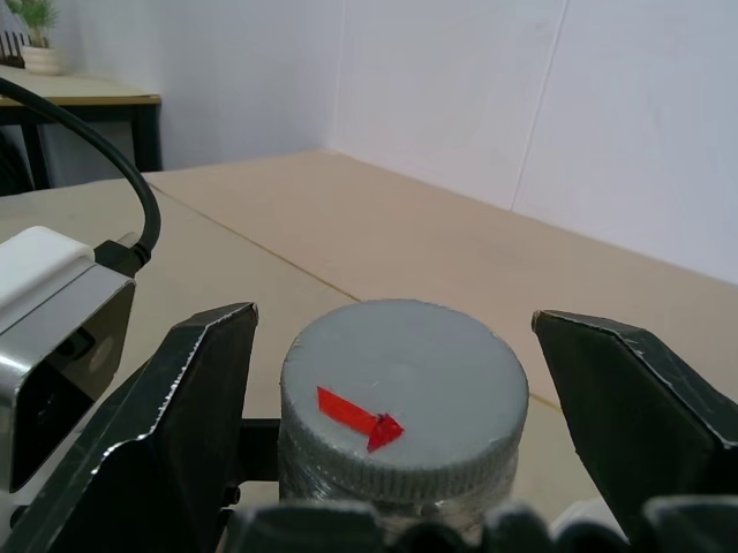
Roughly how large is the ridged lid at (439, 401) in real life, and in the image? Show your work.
Actual size ≈ 4.3 cm
Edges: (281, 401), (527, 401)
Size in pixels = 527 − 281 = 246 px
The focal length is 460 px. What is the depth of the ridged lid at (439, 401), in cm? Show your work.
Depth = focal length × actual size / size in pixels = 460 × 4.3 / 246 = 8.0 cm
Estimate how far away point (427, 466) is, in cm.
6.8
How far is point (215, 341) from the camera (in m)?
0.077
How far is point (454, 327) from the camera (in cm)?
9.4
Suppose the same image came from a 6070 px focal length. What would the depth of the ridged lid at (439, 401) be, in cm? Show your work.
Depth = focal length × actual size / size in pixels = 6070 × 4.3 / 246 = 106.1 cm
